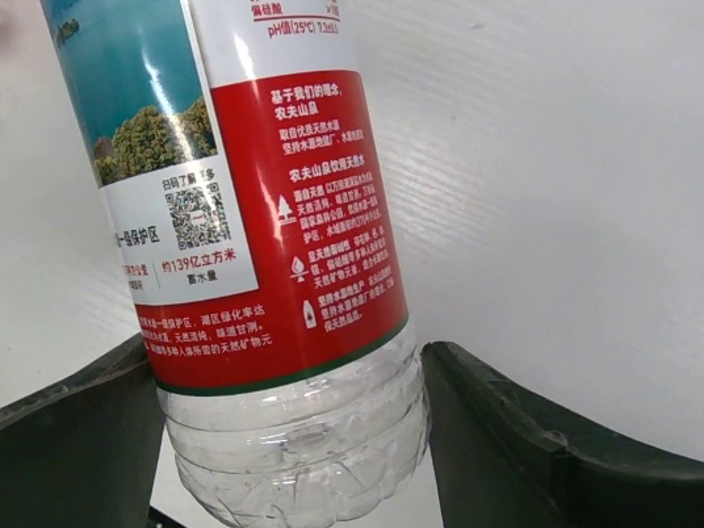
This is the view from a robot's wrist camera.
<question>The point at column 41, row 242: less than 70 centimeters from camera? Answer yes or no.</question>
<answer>Yes</answer>
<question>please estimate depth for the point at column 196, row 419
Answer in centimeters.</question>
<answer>Its depth is about 11 centimeters.</answer>
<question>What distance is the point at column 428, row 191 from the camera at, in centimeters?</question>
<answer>About 29 centimeters.</answer>
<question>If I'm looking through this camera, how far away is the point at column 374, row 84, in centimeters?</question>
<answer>About 29 centimeters.</answer>
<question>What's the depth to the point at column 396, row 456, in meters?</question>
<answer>Around 0.11 meters.</answer>
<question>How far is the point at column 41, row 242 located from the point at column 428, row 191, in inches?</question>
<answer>About 9 inches.</answer>
